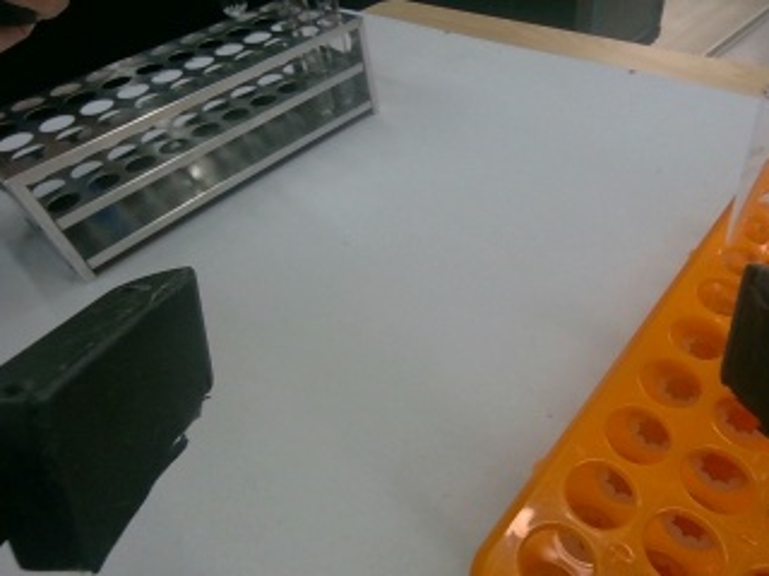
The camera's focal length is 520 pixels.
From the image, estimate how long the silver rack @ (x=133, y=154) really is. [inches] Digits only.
9.4
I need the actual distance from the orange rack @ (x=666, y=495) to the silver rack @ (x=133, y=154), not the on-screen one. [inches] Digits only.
13.2
